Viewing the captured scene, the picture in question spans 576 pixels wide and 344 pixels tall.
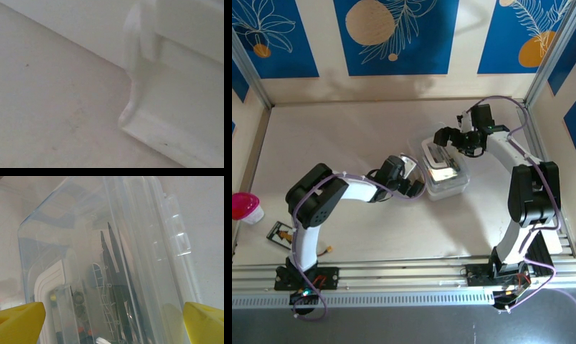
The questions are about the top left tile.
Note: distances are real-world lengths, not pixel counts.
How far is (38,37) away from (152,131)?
58 millimetres

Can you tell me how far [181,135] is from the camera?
0.302 ft

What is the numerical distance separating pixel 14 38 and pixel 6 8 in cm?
1.6

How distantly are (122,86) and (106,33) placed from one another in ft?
0.071

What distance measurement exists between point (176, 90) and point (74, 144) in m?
0.039

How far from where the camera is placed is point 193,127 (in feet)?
0.296

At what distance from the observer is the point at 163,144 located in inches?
3.65

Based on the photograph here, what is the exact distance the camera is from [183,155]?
0.296 ft

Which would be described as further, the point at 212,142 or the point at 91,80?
the point at 91,80

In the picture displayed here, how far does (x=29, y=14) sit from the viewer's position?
0.117 metres

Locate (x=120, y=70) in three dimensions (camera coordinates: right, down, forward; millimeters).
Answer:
(3, -5, 112)

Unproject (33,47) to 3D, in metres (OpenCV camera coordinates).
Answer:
(-0.029, -0.014, 0.119)

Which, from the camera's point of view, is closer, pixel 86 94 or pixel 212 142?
pixel 212 142

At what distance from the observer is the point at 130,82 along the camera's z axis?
0.360 ft

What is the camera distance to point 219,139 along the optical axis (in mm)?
86

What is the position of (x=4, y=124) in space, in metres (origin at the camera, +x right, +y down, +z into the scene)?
(-0.036, 0.014, 0.109)

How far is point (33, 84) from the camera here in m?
0.114

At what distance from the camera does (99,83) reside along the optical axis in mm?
110

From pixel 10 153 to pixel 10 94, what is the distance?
0.069 ft
